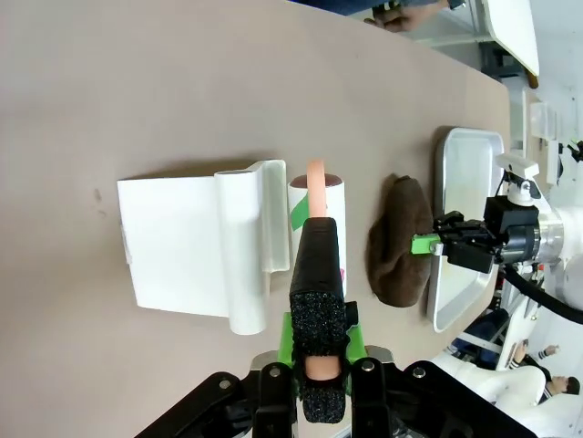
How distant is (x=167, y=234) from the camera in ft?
0.730

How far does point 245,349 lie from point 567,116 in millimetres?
3763

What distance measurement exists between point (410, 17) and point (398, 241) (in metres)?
0.407

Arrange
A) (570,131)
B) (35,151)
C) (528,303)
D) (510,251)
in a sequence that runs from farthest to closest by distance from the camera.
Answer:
1. (570,131)
2. (528,303)
3. (510,251)
4. (35,151)

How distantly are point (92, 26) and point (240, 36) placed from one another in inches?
5.04

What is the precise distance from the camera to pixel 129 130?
0.221 m

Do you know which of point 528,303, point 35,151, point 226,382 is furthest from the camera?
point 528,303

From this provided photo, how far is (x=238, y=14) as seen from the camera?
9.88 inches

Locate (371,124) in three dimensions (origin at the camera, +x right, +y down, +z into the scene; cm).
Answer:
(9.5, -11.8, 37.5)

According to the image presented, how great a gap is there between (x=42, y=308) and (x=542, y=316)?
3773 mm

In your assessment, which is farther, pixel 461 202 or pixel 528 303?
pixel 528 303

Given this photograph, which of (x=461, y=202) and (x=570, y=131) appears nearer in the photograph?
(x=461, y=202)

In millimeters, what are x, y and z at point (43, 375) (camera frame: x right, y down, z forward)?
(-208, 127, 200)

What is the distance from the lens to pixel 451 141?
0.497 meters

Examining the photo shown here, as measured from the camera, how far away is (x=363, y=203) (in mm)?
391

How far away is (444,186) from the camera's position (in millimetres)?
461

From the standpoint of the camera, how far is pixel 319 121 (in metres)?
0.328

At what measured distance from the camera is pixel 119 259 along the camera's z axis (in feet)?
0.765

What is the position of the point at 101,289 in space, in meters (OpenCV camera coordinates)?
(-0.149, 0.051, 0.227)

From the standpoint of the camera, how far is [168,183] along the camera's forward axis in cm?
21.4

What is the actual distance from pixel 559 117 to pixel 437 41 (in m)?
2.685
